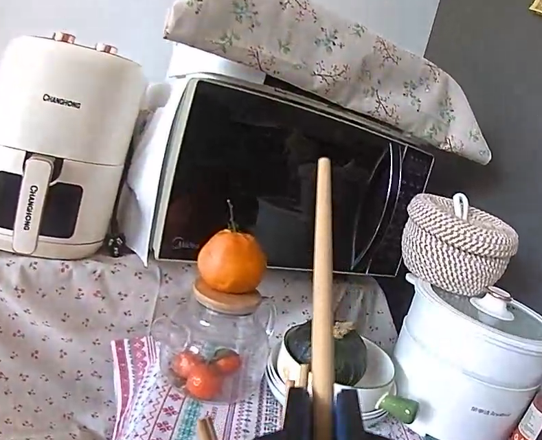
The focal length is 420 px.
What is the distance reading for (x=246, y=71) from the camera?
0.511m

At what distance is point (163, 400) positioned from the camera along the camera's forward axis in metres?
0.439

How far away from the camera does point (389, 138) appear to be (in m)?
0.654

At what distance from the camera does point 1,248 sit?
0.490m

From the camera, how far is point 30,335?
0.514 metres

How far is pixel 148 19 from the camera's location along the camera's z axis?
724 millimetres

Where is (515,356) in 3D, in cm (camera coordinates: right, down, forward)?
(28.2, 15.0, 41.0)

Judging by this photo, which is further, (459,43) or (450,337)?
(459,43)

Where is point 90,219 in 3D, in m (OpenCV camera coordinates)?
(-0.252, -0.009, 0.553)

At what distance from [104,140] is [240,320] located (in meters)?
0.303

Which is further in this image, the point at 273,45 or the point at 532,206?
the point at 532,206

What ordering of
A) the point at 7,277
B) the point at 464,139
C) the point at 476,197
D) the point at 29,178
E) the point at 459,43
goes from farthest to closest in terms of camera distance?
1. the point at 459,43
2. the point at 476,197
3. the point at 464,139
4. the point at 7,277
5. the point at 29,178

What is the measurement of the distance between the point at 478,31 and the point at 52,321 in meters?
1.029

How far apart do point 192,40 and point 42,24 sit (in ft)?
1.405

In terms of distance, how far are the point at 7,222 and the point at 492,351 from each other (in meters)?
0.625

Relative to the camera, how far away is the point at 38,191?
445mm

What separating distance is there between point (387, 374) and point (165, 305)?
331 millimetres

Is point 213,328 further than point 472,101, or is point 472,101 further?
point 472,101

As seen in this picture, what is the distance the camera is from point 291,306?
2.325 ft

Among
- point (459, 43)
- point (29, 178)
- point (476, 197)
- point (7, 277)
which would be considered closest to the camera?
point (29, 178)

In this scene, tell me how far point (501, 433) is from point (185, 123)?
56.8 cm

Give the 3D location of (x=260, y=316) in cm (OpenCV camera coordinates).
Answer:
(-1.4, 11.8, 51.1)

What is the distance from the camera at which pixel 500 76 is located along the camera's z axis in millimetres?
786
